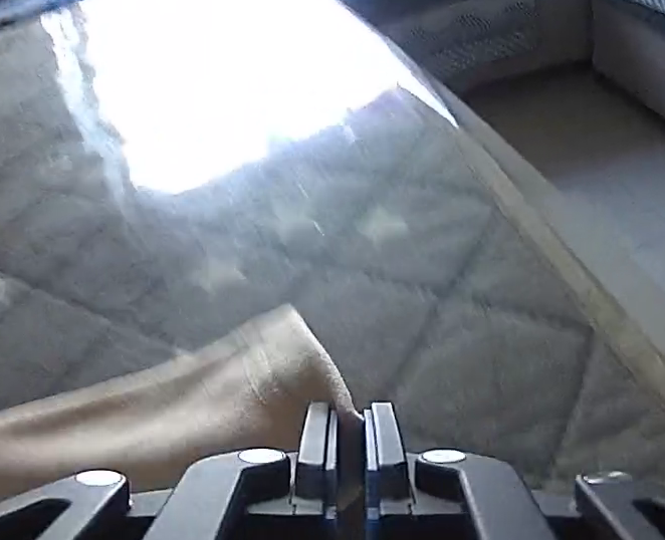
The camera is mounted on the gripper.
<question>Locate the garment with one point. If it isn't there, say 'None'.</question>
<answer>(106,412)</answer>
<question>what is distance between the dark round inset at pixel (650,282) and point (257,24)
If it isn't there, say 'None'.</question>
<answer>None</answer>
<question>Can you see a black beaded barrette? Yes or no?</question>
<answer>no</answer>
